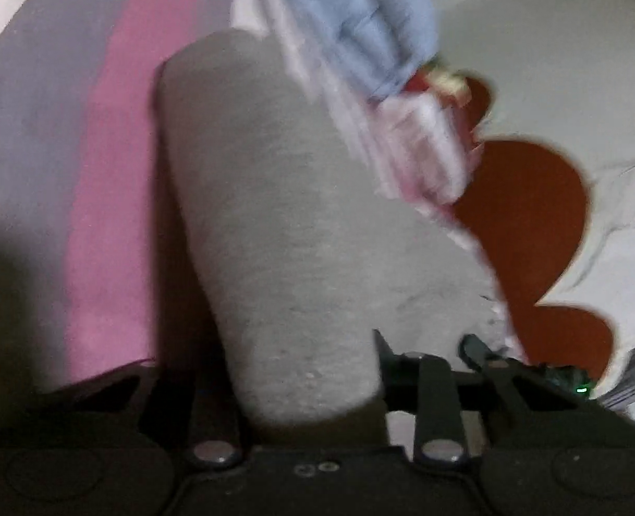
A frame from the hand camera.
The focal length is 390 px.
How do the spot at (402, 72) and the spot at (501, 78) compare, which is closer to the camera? the spot at (402, 72)
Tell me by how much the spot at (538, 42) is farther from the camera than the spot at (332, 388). 121 centimetres
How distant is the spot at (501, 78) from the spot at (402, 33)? 87 centimetres
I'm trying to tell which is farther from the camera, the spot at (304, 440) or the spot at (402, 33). the spot at (402, 33)
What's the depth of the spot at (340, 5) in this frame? 66 centimetres
